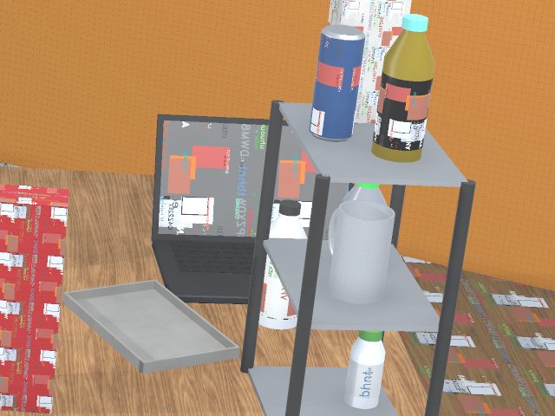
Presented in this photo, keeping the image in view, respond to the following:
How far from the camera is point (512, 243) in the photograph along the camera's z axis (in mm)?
4712

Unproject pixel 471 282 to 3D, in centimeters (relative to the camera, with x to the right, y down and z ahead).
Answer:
(47.5, 18.4, 470.4)

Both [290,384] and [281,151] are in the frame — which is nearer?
[290,384]

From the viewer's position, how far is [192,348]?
261.0cm

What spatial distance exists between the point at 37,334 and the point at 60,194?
0.177 metres

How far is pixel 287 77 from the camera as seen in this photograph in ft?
15.663

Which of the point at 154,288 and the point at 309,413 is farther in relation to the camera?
the point at 154,288

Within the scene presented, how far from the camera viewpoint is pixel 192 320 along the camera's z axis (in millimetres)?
2697

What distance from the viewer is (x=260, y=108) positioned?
4.824 metres

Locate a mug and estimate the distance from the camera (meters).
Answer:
(360, 250), 2.312 meters

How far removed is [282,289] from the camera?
2.685m

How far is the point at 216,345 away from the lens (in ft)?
8.624

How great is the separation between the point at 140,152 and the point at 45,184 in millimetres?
1841

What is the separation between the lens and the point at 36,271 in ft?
7.624

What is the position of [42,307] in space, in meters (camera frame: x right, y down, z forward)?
(-0.287, 0.121, 2.341)

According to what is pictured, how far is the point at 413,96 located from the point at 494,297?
244.2cm

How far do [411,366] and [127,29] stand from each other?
94.47 inches

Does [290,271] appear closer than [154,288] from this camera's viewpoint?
Yes
